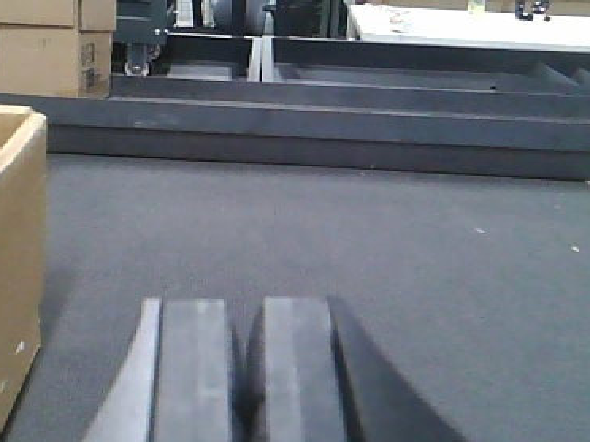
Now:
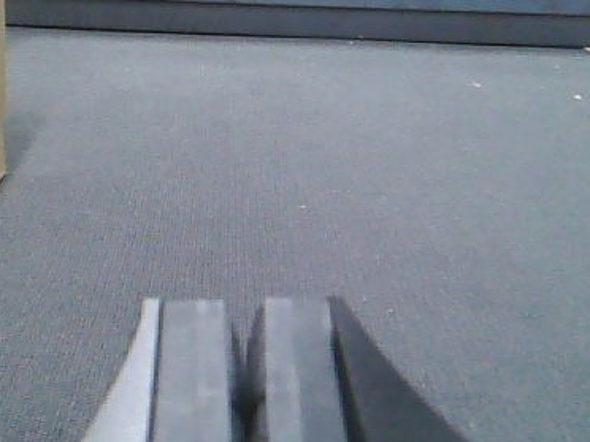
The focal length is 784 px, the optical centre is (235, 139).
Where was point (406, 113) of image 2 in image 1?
[411, 268]
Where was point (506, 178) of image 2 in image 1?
[501, 355]
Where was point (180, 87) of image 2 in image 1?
[200, 234]
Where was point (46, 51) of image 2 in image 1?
[77, 186]
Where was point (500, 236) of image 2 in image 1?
[491, 431]
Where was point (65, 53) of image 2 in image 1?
[94, 187]
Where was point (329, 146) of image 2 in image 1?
hidden
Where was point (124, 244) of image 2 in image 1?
hidden
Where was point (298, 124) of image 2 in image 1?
[310, 282]
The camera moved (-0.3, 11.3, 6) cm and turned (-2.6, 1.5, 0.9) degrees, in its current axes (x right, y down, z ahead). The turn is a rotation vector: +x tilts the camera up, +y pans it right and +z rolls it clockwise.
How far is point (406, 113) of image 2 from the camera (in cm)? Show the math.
Same point in image 1: (411, 268)
Lens distortion: small
Corrected for the turn = (411, 268) rotated by (2.6, -1.5, -0.9) degrees = (390, 229)
Parallax in y = 229 - 113 = 116 px
Pixels from centre = 229 - 139 = 90 px
Depth = (focal length * move down - pixels from centre * move ahead) / parallax = (784 * 11.3 - 90 * 6) / 116 = (8859.2 - 540) / 116 = 8319.2 / 116 = 71.7 cm
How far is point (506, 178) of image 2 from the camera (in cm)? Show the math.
Same point in image 1: (501, 355)
Lens distortion: small
Corrected for the turn = (501, 355) rotated by (2.6, -1.5, -0.9) degrees = (478, 312)
Parallax in y = 312 - 178 = 134 px
Pixels from centre = 312 - 139 = 173 px
Depth = (focal length * move down - pixels from centre * move ahead) / parallax = (784 * 11.3 - 173 * 6) / 134 = (8859.2 - 1038) / 134 = 7821.2 / 134 = 58.4 cm
